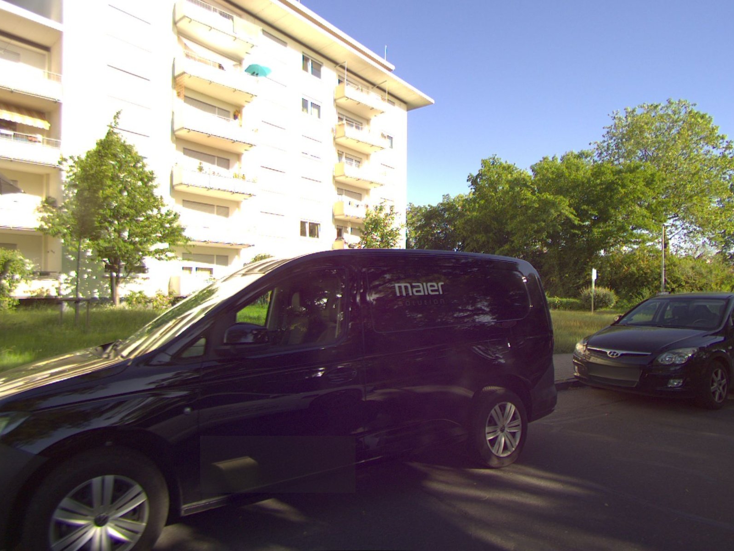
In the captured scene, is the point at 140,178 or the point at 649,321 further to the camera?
the point at 140,178

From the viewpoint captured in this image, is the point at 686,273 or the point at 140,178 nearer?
the point at 140,178

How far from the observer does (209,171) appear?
2403 centimetres

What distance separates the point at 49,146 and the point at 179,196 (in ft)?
20.5

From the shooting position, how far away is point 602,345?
20.6 ft

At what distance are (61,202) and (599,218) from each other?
31.9 m

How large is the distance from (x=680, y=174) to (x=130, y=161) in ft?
115

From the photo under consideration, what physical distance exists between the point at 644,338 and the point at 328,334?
4.96 m

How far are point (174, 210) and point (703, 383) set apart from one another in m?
19.3

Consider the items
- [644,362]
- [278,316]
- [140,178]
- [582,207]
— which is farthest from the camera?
[582,207]

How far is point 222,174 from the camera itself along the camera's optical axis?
24.5 metres

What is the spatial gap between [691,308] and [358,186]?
2973 centimetres

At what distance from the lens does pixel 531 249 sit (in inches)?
1745

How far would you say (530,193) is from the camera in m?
31.1

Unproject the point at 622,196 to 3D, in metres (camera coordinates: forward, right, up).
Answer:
(29.81, 16.83, 5.03)

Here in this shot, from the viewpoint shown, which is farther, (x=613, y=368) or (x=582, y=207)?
(x=582, y=207)

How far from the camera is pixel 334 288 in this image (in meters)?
3.23

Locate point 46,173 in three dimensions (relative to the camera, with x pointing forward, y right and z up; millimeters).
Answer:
(20971, -14863, 4542)

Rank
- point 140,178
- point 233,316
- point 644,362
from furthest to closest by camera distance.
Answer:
point 140,178
point 644,362
point 233,316

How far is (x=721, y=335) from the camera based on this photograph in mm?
5989

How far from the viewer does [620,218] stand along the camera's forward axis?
28.5m

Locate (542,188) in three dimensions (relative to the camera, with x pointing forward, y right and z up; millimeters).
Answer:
(34822, 13532, 6436)

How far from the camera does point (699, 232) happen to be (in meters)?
35.8
